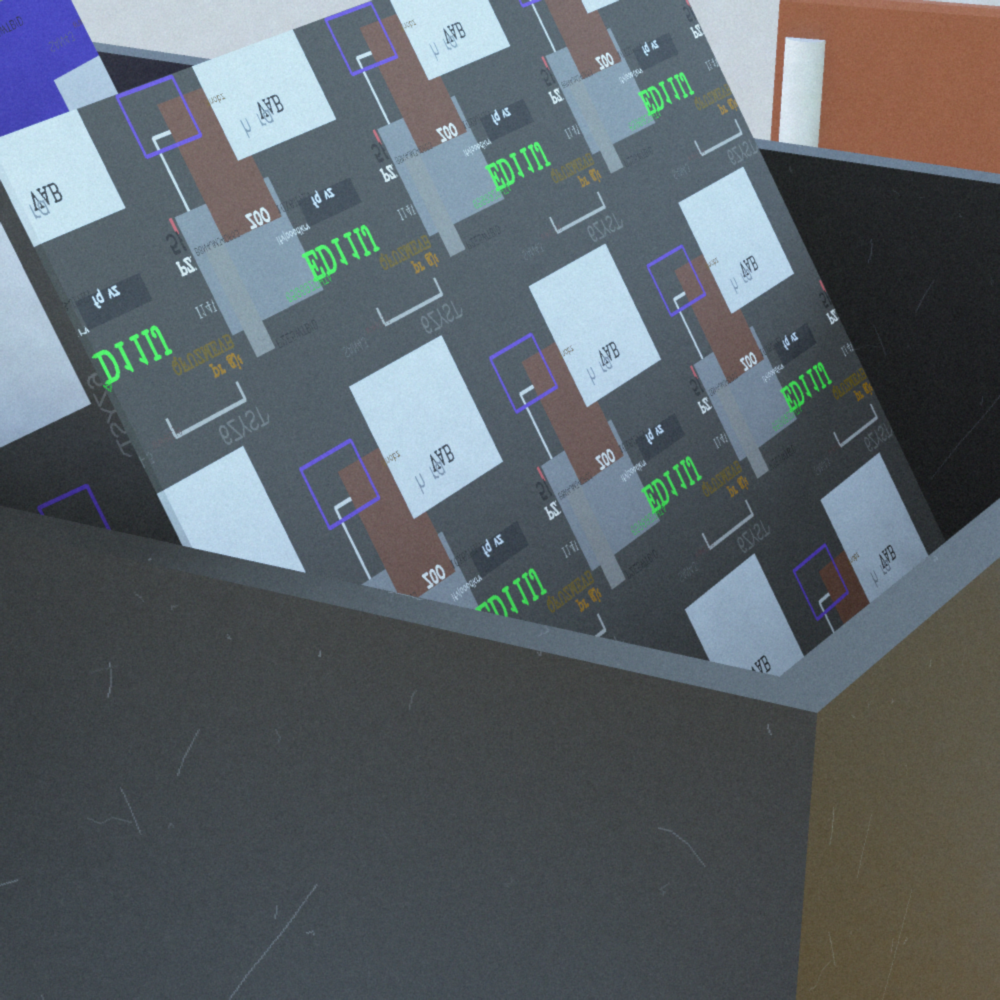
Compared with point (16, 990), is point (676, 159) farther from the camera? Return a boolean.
true

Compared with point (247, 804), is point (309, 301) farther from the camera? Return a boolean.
true

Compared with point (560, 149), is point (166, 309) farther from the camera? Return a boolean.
false

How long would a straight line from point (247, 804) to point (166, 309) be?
~3.3 inches

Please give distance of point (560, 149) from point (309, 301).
About 3.7 inches apart.

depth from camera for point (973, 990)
About 19.8 inches.

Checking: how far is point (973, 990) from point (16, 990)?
Straight line: 5.6 inches.

